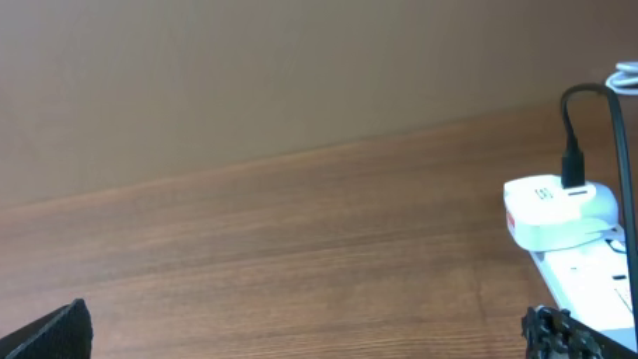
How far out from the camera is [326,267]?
1.342 feet

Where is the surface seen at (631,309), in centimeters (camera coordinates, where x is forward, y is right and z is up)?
(26.2, 17.7, -7.3)

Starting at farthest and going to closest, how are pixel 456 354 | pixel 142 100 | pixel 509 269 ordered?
pixel 142 100
pixel 509 269
pixel 456 354

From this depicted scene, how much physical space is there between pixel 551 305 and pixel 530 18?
0.374m

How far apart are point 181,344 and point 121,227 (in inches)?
9.80

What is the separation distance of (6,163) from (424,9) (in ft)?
2.096

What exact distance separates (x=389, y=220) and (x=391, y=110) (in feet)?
0.692

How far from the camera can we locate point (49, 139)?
0.649 meters

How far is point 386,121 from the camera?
617 millimetres

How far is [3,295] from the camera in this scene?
0.489 meters

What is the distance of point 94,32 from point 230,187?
0.873ft

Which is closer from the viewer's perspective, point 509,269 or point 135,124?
point 509,269

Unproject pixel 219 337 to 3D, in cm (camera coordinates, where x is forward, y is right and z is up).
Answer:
(36.3, -7.9, -12.5)

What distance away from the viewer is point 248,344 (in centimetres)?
35.0

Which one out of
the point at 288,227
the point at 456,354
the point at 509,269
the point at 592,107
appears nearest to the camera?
the point at 456,354

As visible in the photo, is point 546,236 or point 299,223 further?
point 299,223

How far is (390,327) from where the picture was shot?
33.3 centimetres

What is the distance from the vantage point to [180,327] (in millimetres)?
383

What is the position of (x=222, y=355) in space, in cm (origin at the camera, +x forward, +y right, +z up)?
(34.6, -7.3, -13.2)

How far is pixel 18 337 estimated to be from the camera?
2.94 inches

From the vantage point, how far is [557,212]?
12.46 inches

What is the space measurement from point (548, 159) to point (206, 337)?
380 mm

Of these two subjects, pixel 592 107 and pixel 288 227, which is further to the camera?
pixel 592 107
